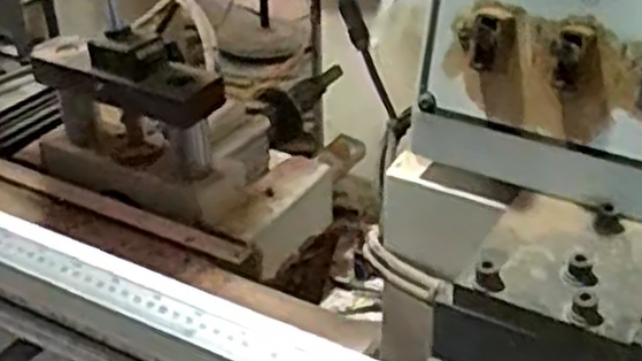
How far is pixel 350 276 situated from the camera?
999 mm

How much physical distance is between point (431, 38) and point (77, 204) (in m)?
0.510

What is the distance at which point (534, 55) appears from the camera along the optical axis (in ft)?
1.516

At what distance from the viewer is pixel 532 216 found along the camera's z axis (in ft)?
1.552

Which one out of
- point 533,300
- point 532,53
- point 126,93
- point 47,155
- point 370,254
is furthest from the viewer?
point 47,155

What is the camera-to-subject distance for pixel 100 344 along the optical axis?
0.569 meters

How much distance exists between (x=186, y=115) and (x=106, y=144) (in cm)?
16.7

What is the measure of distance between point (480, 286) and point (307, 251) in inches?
24.64

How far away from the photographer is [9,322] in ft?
2.011

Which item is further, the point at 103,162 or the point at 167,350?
the point at 103,162

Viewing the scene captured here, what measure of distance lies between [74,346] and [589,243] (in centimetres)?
34.6

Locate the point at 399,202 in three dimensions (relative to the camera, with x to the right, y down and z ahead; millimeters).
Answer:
(51, 14, 558)

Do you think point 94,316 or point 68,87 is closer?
point 94,316

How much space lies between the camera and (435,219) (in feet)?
1.783

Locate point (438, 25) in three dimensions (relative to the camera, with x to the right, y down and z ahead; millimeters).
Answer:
(67, -89, 494)

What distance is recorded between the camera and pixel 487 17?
1.499 ft

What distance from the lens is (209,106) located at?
81.3cm

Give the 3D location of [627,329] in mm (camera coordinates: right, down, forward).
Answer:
(144, 70, 396)

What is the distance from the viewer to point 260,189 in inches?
36.05

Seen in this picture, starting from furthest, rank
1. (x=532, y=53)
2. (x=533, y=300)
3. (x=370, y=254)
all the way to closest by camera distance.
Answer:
1. (x=370, y=254)
2. (x=532, y=53)
3. (x=533, y=300)

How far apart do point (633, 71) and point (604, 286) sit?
0.112 m

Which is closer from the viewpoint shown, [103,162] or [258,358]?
[258,358]
